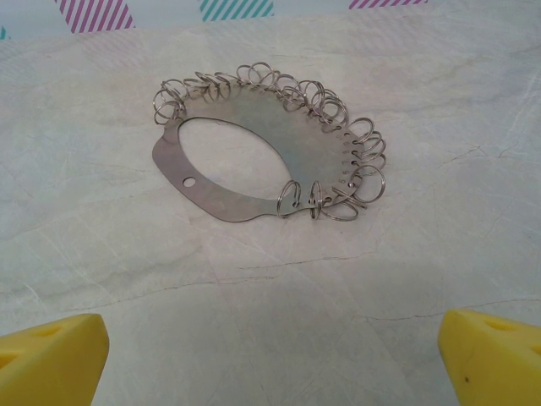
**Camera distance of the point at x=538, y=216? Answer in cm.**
around 18.2 cm

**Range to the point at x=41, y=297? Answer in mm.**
around 181 mm

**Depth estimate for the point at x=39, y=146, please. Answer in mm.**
around 269 mm

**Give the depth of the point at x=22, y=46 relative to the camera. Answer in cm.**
around 40.2 cm

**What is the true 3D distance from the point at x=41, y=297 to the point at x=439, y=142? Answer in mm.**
around 263 mm

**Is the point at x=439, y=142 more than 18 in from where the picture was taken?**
no

